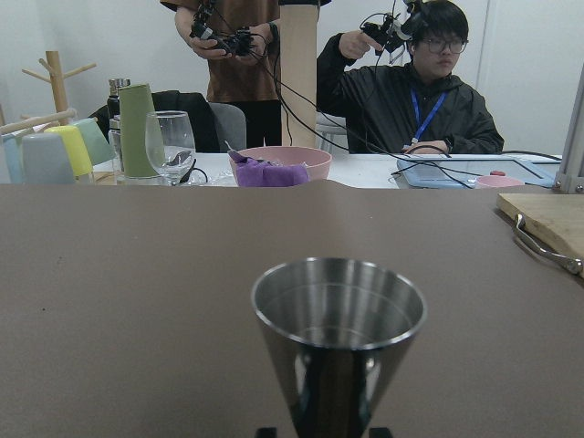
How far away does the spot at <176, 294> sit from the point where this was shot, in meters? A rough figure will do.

0.34 meters from the camera.

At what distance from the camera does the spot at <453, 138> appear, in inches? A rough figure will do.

About 55 inches from the camera.

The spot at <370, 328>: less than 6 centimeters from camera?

No.

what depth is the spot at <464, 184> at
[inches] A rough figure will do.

Roughly 34 inches.

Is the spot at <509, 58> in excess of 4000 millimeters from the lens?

No.

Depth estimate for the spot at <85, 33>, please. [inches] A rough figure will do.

Looks like 90 inches.

